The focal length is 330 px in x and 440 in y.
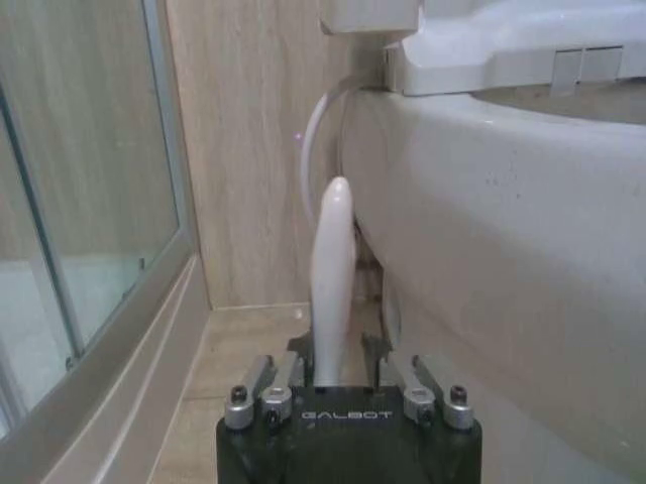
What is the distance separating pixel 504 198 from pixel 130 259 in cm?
58.0

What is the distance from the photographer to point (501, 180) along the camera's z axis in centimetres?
21.4

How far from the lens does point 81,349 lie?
0.447m

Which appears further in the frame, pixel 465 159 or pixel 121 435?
pixel 121 435

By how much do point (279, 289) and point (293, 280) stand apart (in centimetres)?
3.6

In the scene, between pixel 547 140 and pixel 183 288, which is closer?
pixel 547 140

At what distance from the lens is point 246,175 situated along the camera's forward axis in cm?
67.7

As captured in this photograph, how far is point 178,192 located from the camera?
65.6 centimetres

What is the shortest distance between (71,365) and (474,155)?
506mm

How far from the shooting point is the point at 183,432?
487mm

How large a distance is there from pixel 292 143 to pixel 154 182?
0.277 meters

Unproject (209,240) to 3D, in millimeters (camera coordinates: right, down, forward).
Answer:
(-240, -10, 696)

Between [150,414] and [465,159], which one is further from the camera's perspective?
[150,414]

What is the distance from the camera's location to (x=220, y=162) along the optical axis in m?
0.665

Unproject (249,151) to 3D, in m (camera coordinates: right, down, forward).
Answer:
(-0.147, -0.144, 0.663)

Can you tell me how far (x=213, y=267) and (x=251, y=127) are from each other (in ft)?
0.793

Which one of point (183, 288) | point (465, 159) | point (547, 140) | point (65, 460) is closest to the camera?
point (547, 140)

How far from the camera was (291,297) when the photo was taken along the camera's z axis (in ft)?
2.475

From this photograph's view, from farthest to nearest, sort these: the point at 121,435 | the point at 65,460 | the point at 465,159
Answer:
the point at 121,435 → the point at 65,460 → the point at 465,159

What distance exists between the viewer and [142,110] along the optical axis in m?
0.623

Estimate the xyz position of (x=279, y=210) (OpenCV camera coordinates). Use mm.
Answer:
(-94, -59, 702)

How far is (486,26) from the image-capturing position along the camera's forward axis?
1.034ft

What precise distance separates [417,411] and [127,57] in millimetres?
671
